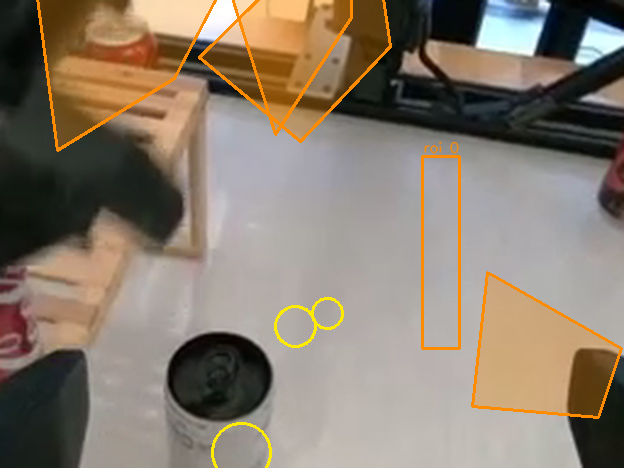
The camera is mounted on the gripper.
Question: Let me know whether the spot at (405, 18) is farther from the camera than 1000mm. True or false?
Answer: false

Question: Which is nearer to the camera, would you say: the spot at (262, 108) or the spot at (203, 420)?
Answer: the spot at (203, 420)

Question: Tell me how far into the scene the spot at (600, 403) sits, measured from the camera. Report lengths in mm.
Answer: 100mm

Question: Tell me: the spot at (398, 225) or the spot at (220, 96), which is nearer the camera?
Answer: the spot at (398, 225)

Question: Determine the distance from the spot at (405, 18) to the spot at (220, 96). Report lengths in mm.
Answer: 215mm

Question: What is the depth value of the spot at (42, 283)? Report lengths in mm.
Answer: 439mm

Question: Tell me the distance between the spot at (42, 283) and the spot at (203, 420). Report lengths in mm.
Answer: 133mm

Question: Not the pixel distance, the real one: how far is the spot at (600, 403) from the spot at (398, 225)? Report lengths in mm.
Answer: 618mm

